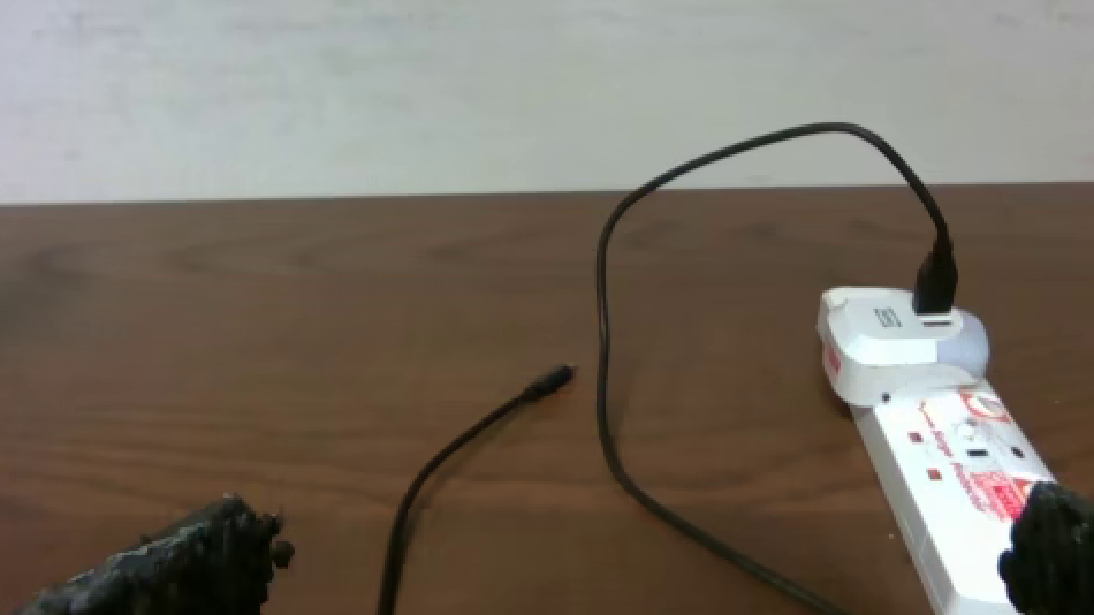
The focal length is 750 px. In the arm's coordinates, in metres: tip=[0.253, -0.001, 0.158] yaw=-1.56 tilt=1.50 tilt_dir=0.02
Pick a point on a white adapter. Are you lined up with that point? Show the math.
White adapter: at (892, 335)
Spot straight below the gripper: below the picture
Error right in the picture ≈ 0.113 m
Error up in the picture ≈ 0.219 m
Picture right, in the arm's axes = (cos(yaw), sin(yaw)) = (cos(-1.56), sin(-1.56)) = (0.011, -1.000)
Picture up, in the arm's axes = (-sin(yaw), cos(yaw)) = (1.000, 0.011)
Move = error right × picture right + error up × picture up = 0.113 × (0.011, -1.000) + 0.219 × (1.000, 0.011) = (0.220, -0.111) m
New position = tip + move = (0.253, -0.001) + (0.220, -0.111) = (0.473, -0.112) m
Distance to move = √(0.220² + (-0.111)²) = 0.246 m
Lined up (within 0.02 m)? 0.246 ≥ 0.02, so no
